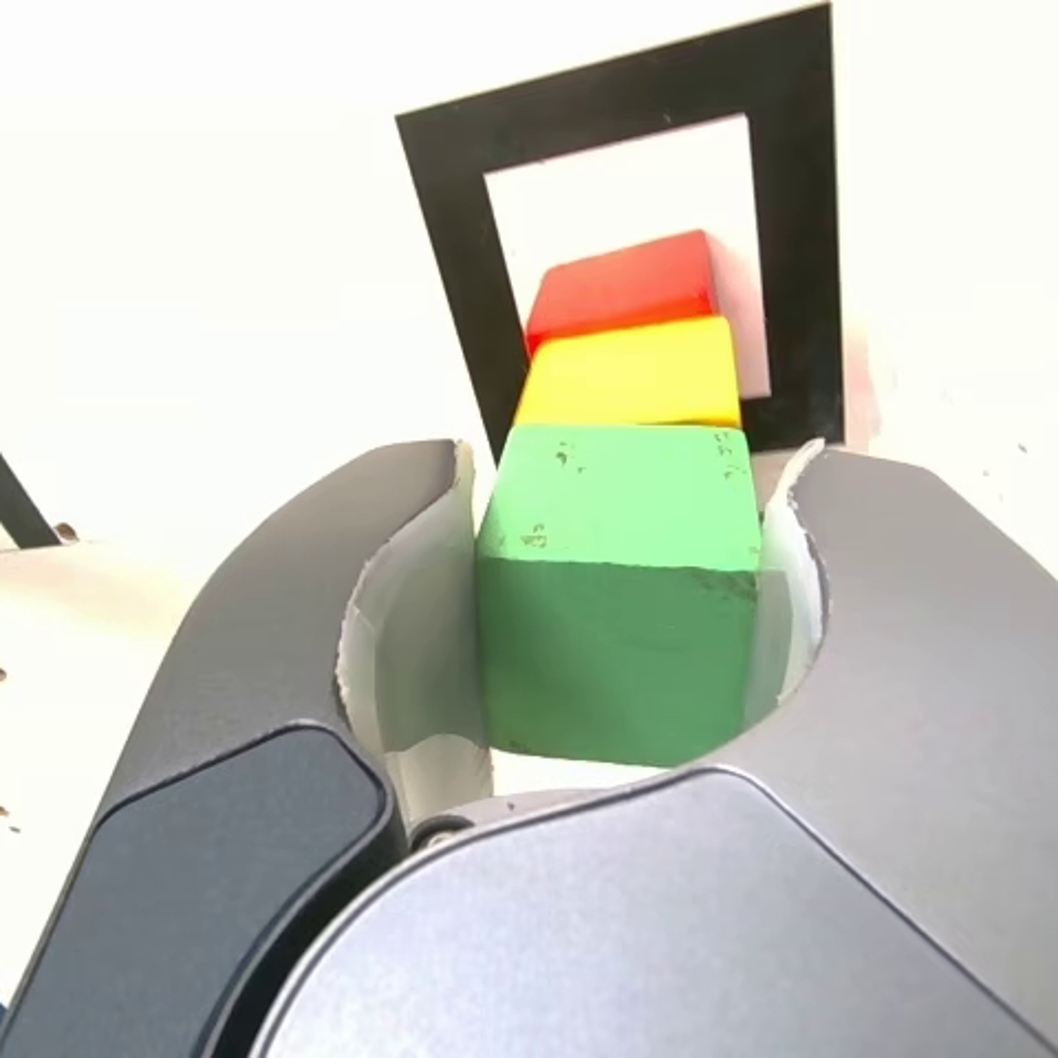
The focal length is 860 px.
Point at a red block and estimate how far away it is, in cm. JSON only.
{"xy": [660, 281], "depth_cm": 18.8}
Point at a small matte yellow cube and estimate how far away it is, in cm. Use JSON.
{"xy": [664, 373], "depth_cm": 16.1}
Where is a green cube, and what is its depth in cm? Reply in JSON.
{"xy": [620, 534], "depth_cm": 11.4}
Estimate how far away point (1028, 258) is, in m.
0.20
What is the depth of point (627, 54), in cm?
18.7
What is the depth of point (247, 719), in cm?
7.5
